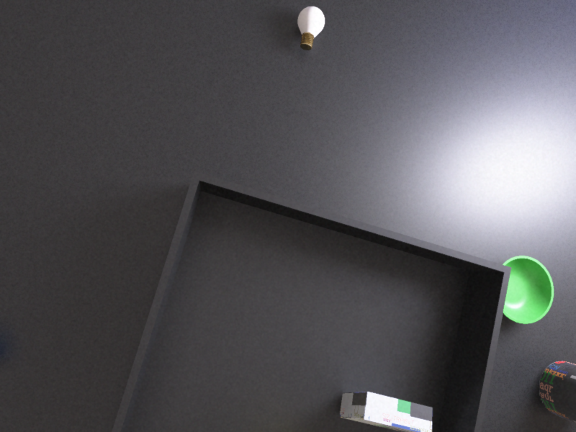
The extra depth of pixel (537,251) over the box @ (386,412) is 0.145 m.
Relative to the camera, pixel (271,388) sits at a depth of 0.524 m.
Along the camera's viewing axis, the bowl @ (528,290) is 0.598 m out.
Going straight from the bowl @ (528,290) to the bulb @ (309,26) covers 0.476 m.
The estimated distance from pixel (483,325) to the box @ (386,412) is 0.168 m.
